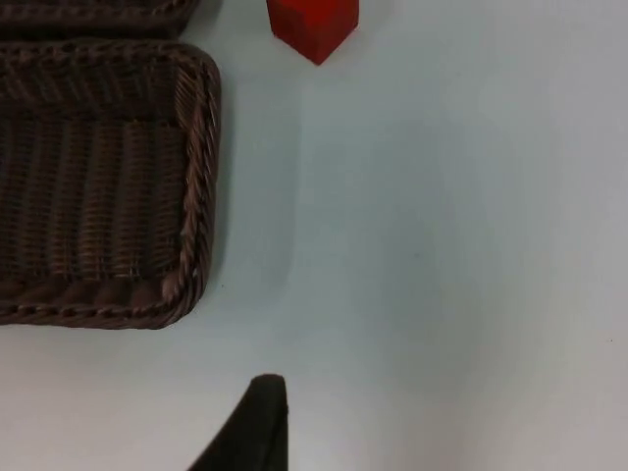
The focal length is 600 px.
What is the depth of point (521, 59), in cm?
46.3
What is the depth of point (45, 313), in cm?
35.7
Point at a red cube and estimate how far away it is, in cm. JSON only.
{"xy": [311, 23], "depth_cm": 42.4}
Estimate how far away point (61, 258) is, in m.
0.42
